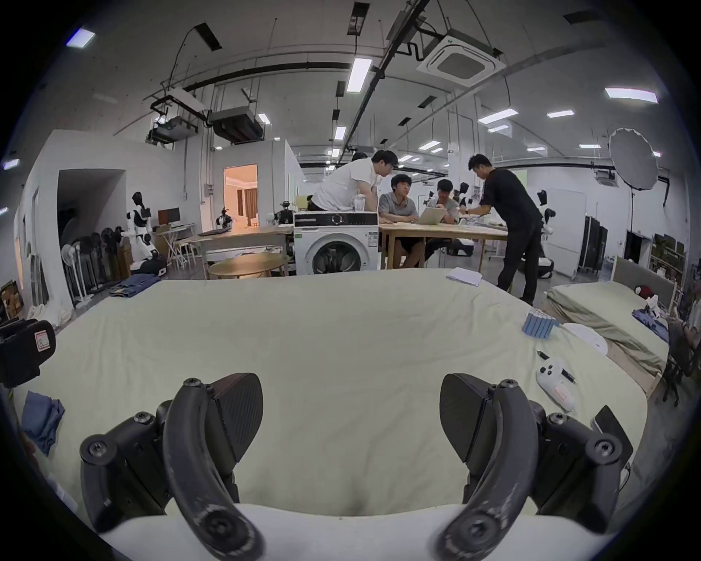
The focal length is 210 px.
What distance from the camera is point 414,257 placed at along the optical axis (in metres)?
2.171

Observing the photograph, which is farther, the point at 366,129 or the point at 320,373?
the point at 366,129

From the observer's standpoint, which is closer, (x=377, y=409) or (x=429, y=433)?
(x=429, y=433)

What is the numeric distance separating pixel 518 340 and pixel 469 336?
14.9 centimetres

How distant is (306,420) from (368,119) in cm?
936.3

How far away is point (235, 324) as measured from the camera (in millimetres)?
507

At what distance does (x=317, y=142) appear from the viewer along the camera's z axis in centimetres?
705.8

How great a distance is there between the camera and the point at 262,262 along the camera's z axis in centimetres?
170.9

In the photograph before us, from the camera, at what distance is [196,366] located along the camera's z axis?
335mm

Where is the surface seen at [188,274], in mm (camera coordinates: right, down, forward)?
(-2687, -104, 2758)

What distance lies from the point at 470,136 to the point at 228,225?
7.037 meters

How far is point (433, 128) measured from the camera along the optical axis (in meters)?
5.590

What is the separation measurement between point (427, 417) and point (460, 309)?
1.371 ft

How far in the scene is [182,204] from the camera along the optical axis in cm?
426.8

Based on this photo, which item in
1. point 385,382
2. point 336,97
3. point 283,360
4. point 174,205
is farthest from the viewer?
point 336,97

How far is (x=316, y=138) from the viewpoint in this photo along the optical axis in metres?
6.925

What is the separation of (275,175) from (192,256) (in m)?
3.257

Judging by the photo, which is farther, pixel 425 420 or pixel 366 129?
pixel 366 129

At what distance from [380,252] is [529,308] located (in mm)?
1063

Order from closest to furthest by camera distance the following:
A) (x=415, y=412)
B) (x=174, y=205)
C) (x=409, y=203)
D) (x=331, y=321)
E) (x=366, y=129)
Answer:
1. (x=415, y=412)
2. (x=331, y=321)
3. (x=409, y=203)
4. (x=174, y=205)
5. (x=366, y=129)

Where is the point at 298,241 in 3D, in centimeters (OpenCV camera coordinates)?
(-34.4, -25.9, 133.1)

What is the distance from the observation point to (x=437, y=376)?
342 mm

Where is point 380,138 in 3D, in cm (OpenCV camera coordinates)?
(129.1, -608.0, 746.2)
